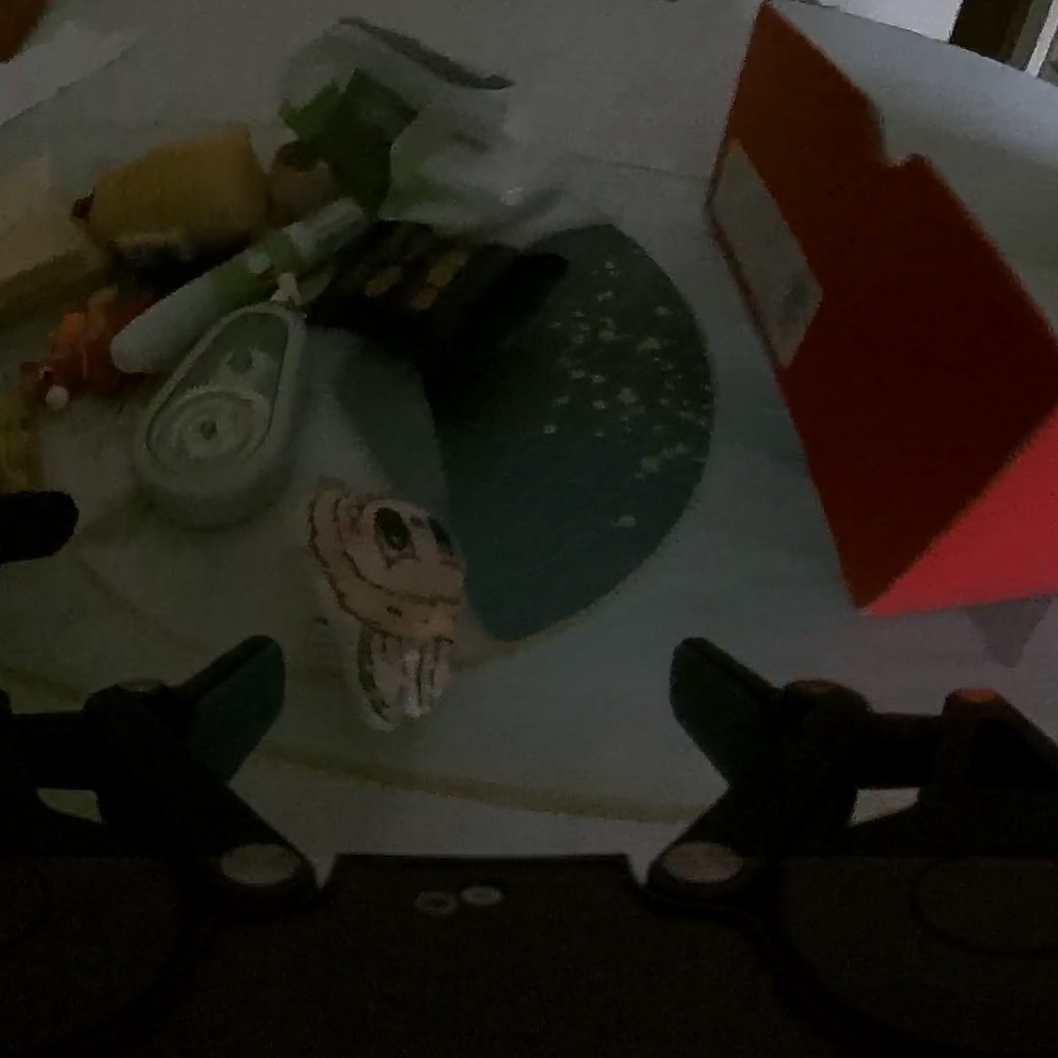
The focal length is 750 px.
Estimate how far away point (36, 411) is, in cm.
23.0
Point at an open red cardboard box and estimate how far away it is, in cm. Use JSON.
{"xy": [963, 351], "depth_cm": 15.6}
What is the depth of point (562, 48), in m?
0.42
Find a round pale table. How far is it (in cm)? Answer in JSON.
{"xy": [601, 753], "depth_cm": 18.2}
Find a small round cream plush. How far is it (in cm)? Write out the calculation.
Pixel: (390, 582)
Endpoints: (358, 492), (435, 703)
Apparent span = √((435 − 358)² + (703 − 492)²) = 225 px
Real span ≈ 5.4 cm
Distance = focal length × real span ÷ apparent span = 750 × 5.4 ÷ 225 = 18.0 cm
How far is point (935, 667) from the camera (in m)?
0.20
